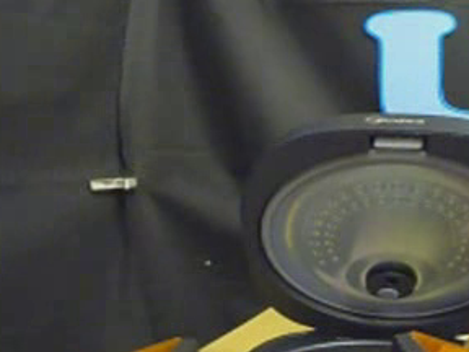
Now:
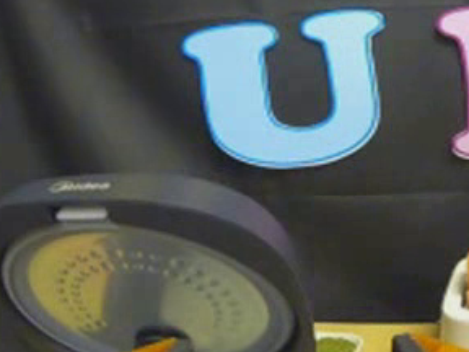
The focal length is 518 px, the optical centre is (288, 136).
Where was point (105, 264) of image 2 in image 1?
[380, 199]
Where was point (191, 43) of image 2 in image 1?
[374, 22]
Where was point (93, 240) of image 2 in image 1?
[387, 172]
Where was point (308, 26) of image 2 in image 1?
out of view
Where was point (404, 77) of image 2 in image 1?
out of view
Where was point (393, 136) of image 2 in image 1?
out of view
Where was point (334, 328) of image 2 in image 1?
hidden
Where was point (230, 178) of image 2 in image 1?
hidden
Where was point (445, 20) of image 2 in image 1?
out of view
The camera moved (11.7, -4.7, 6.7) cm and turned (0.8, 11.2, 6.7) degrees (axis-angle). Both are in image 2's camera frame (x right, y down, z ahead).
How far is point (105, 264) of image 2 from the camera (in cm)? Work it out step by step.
Same point in image 1: (380, 199)
Lens distortion: too large to triangulate
Estimated depth ~ 31.6 cm
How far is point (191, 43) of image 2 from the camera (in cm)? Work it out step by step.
Same point in image 1: (374, 22)
Lens distortion: too large to triangulate
Estimated depth ~ 88.5 cm
